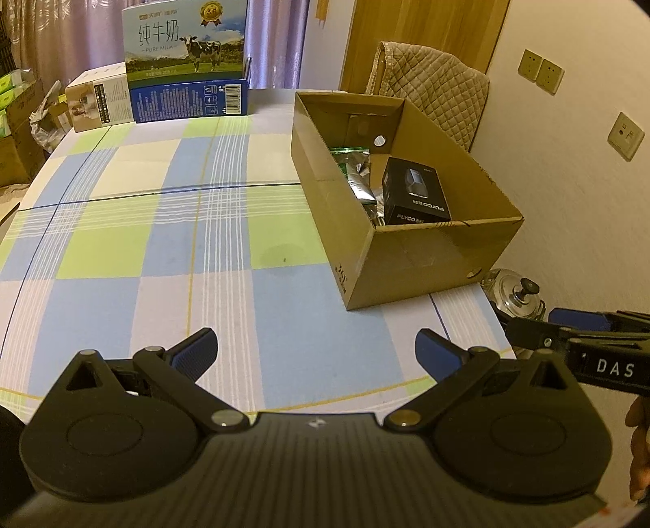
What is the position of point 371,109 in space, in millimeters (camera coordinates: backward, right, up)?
(-495, 97, 267)

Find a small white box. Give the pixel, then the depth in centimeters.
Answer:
(100,99), 50.2 centimeters

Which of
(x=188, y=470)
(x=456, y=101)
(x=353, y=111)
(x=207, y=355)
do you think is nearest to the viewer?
(x=188, y=470)

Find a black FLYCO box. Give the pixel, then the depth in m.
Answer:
(415, 198), 0.370 m

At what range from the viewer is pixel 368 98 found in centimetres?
47.6

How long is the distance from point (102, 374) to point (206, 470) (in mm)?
49

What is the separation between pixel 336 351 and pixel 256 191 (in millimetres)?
282

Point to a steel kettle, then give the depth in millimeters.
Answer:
[516,292], 583 millimeters

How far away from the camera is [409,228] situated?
25.6cm

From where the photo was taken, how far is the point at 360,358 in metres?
0.307

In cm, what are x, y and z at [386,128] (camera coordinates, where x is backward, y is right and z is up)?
(-53.6, 13.3, 24.7)

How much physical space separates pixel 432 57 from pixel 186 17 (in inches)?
26.36

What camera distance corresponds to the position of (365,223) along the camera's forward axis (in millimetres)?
259

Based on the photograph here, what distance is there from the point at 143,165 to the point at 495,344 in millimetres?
640

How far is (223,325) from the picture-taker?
312mm

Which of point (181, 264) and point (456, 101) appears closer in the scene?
point (181, 264)

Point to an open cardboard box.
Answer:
(410, 251)

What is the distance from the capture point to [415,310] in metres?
0.354

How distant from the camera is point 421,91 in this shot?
77.0 centimetres

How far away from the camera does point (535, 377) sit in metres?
0.069

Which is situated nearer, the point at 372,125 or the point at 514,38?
the point at 372,125
